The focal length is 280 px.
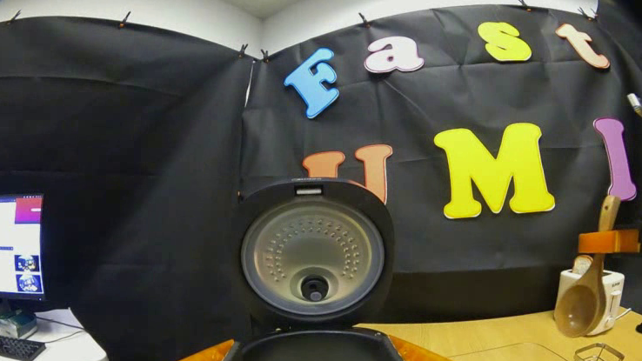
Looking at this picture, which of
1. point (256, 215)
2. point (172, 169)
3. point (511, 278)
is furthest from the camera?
point (172, 169)

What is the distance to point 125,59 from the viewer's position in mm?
744

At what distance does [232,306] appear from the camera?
2.997 feet

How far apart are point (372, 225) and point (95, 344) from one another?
0.66 metres

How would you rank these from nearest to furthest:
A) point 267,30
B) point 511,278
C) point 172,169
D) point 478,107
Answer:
point 511,278, point 478,107, point 172,169, point 267,30

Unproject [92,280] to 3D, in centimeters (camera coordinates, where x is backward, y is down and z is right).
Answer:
(-57.9, 30.8, -70.7)

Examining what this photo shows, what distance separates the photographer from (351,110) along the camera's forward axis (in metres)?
0.97

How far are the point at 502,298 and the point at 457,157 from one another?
0.48 m

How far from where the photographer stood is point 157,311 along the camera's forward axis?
2.292ft

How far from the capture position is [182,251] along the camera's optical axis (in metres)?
0.83

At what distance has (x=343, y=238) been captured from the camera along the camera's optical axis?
35.0 centimetres

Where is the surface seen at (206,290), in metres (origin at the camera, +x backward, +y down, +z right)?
(-0.859, 0.435, -0.416)

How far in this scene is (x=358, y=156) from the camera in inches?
36.32

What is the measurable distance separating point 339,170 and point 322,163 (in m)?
0.08

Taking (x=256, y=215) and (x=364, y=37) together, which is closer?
(x=256, y=215)

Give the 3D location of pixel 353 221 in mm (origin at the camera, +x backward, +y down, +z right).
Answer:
(-337, 57, 41)

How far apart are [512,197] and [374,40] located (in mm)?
826

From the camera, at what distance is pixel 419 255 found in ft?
2.39

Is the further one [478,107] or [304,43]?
[304,43]

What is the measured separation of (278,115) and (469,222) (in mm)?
860

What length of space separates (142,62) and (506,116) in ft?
4.08

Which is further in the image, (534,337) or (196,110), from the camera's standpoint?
(196,110)

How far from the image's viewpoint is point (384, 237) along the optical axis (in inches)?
13.27
